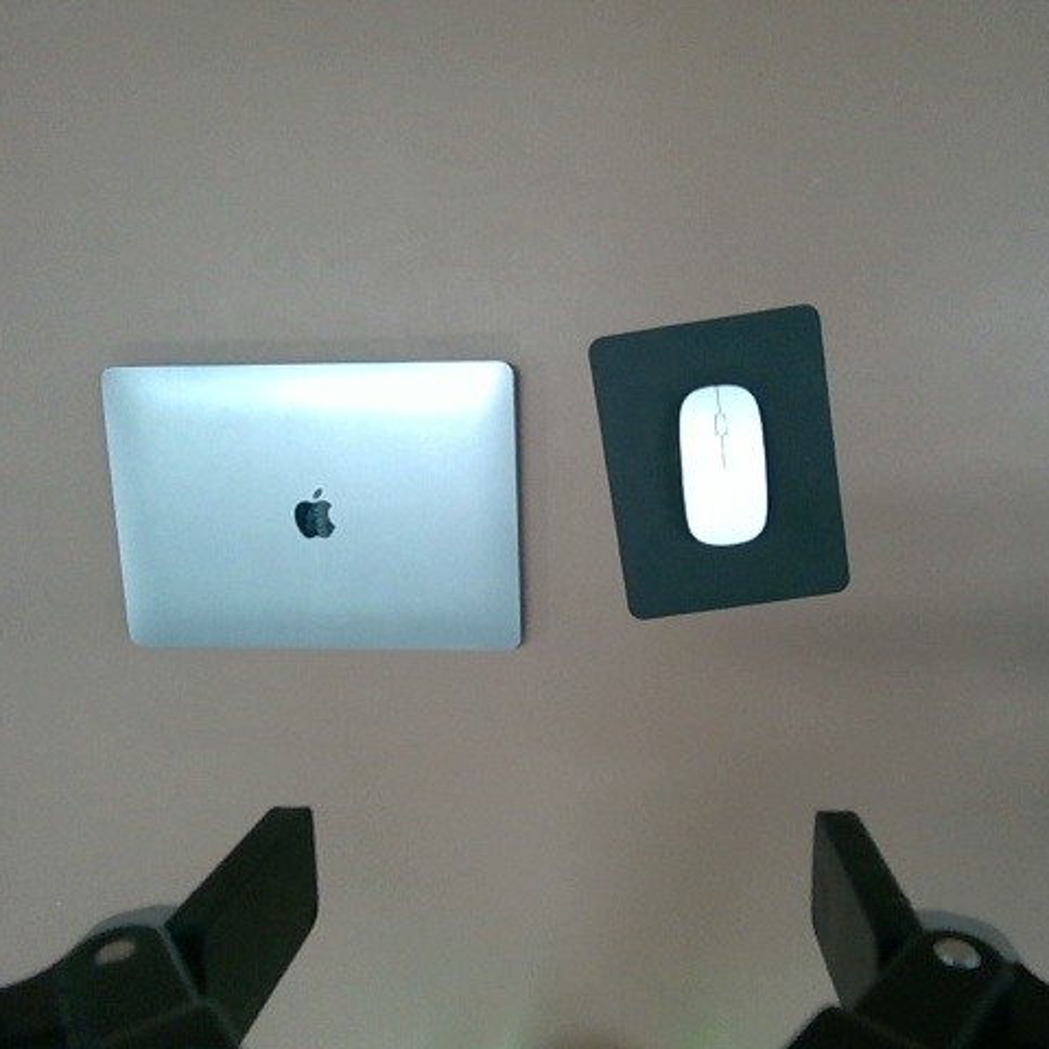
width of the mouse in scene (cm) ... 5.8
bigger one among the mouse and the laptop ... laptop
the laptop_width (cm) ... 21.0
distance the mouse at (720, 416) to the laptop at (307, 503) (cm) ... 30.8
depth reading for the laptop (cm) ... 62.4
